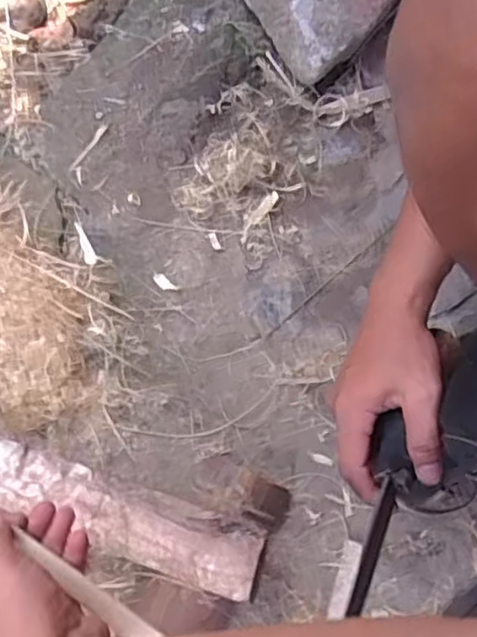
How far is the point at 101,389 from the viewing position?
67.7cm

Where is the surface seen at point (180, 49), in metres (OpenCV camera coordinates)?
(-0.069, -0.325, 0.801)

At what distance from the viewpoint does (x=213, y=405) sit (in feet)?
2.206

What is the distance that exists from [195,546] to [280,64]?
1.743 feet

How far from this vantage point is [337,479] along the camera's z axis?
0.642 metres

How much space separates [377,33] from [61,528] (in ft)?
2.026

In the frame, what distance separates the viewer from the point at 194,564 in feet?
1.785

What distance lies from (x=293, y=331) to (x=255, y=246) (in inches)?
4.16

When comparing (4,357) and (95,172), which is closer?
(4,357)

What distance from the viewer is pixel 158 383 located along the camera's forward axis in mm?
685

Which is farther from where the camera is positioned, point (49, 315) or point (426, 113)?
point (49, 315)

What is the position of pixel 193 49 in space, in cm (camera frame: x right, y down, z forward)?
(-5.4, -32.2, 79.2)

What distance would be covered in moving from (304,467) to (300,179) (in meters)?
0.314

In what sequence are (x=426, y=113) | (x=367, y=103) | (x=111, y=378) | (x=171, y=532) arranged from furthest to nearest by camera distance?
(x=367, y=103), (x=111, y=378), (x=171, y=532), (x=426, y=113)

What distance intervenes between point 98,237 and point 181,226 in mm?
92

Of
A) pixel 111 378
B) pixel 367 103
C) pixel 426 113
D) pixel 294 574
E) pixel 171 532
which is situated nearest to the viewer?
pixel 426 113

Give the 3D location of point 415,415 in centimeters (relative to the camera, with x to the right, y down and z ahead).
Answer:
(12.1, 6.6, 45.8)

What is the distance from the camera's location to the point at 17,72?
85.8 cm

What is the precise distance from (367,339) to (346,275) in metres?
0.225

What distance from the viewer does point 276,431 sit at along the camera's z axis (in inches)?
25.93

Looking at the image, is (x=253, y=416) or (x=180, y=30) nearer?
(x=253, y=416)

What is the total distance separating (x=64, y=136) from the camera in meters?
0.789

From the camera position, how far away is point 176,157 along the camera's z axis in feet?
2.513
